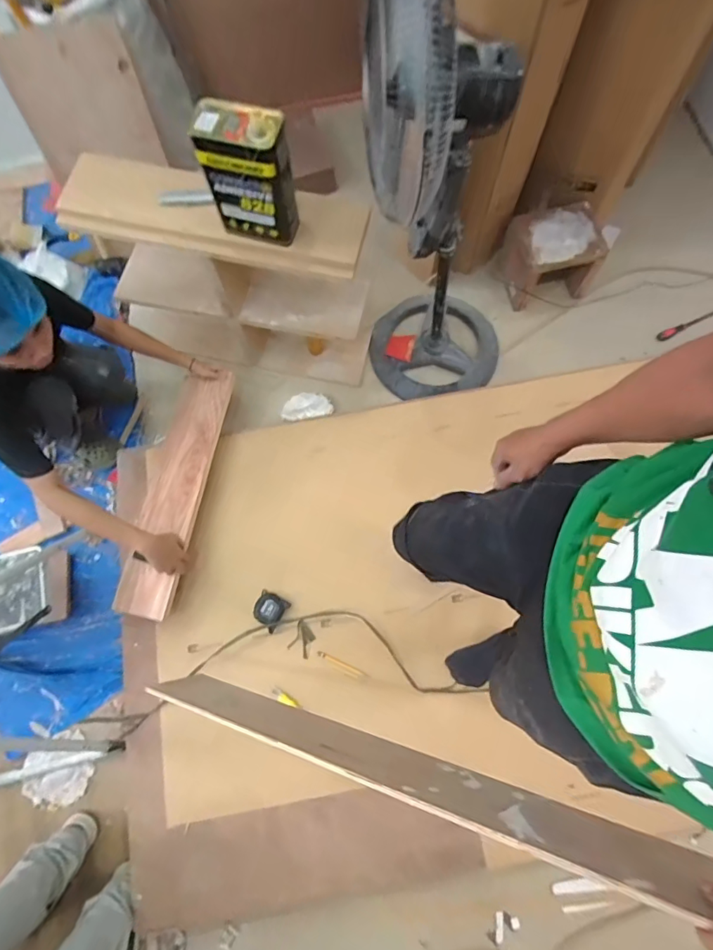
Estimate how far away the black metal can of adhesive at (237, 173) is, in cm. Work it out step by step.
Endpoints: (233, 102), (254, 239)
Actual span ~ 28.8 cm
Span in pixels = sqrt((254 - 233)**2 + (239 - 102)**2) = 139 px
Focal length ~ 480 px
Distance from the camera = focal length * actual span / span in pixels = 480 * 28.8 / 139 = 99.5 cm
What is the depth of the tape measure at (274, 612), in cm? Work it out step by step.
Endpoints: (279, 595), (259, 624)
Actual span ~ 9.7 cm
Span in pixels = sqrt((279 - 259)**2 + (624 - 595)**2) = 35 px
Distance from the camera = focal length * actual span / span in pixels = 480 * 9.7 / 35 = 133.0 cm
